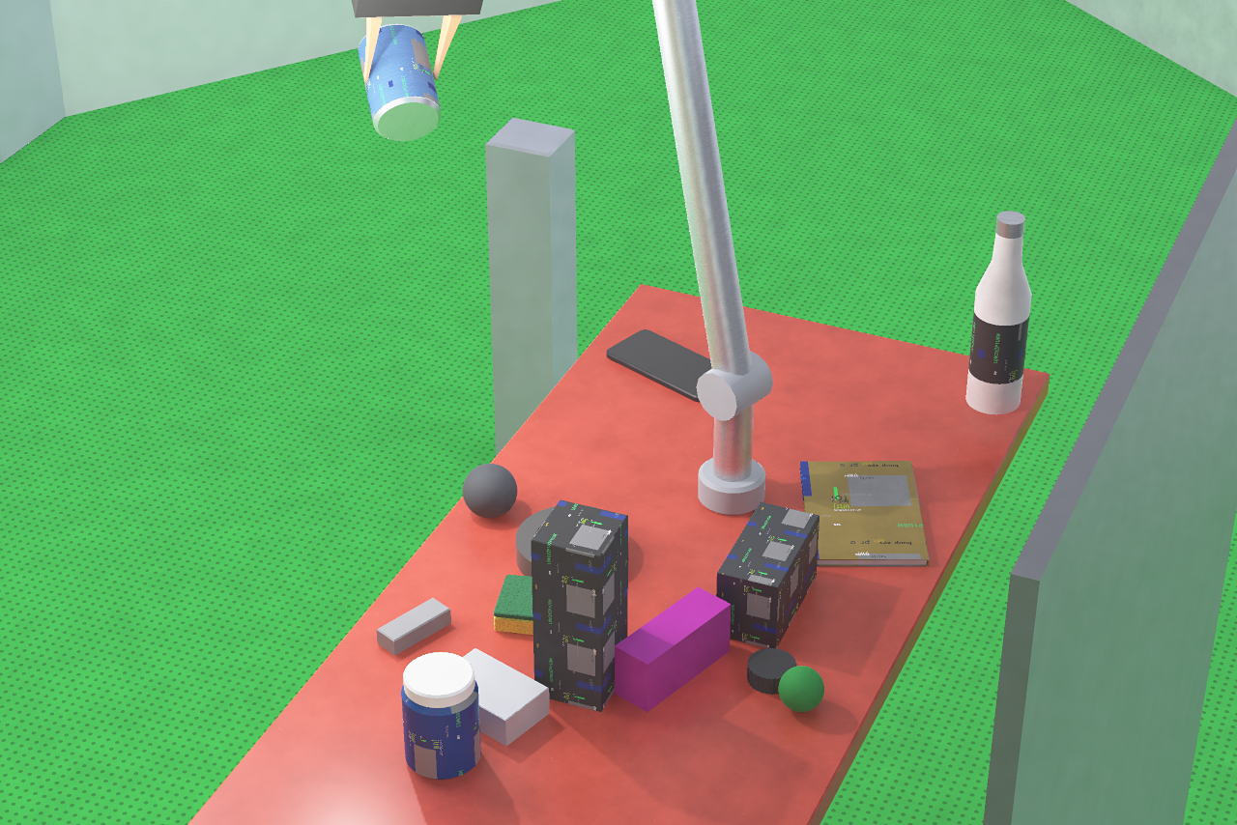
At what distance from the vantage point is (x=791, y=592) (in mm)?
2382

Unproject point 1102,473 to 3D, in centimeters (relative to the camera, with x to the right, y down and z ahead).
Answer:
(34.9, 4.4, 177.2)

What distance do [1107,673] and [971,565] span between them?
1876 mm

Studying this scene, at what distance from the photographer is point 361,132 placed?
517.6cm

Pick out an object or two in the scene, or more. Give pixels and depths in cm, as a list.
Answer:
- bottle (1000, 324): 264.8 cm
- block (672, 648): 228.5 cm

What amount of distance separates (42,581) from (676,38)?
6.341ft

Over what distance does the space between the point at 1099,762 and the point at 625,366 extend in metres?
0.853

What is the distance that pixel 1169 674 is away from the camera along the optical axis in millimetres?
2514

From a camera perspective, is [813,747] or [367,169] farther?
[367,169]

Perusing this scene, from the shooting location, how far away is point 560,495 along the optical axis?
2585 millimetres

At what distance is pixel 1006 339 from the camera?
8.723 feet

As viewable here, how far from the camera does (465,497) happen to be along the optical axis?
8.303 feet

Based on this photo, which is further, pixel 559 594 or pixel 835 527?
pixel 835 527

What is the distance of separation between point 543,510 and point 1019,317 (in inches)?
22.11

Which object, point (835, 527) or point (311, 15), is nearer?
point (835, 527)

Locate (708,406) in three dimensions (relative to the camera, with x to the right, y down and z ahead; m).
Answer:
(0.092, -0.006, 2.499)

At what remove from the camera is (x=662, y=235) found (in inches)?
189.35

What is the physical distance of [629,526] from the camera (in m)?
2.539
